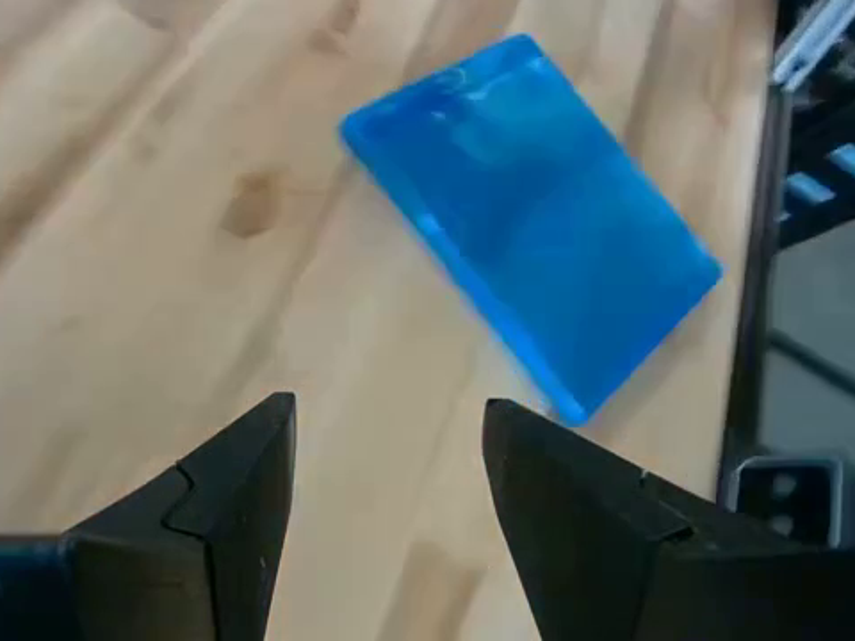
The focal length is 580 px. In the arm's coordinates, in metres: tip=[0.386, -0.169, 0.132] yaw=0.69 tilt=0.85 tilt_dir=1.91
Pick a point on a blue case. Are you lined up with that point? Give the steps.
Blue case: pixel (581, 266)
Going straight down, the gripper lands at: (257, 508)
Offset right in the image: about 0.161 m
Offset up in the image: about 0.128 m
Image right, in the arm's axes = (cos(yaw), sin(yaw)) = (cos(0.69), sin(0.69)) = (0.771, 0.637)
Image up, in the arm's axes = (-sin(yaw), cos(yaw)) = (-0.637, 0.771)
Move = offset right * image right + offset up * image up = 0.161 * (0.771, 0.637) + 0.128 * (-0.637, 0.771) = (0.043, 0.201) m
New position = tip + move = (0.386, -0.169) + (0.043, 0.201) = (0.429, 0.032) m
Length of the move = sqrt(0.043^2 + 0.201^2) = 0.206 m
Lined up (within 0.02 m)? 0.206 >= 0.02, so no
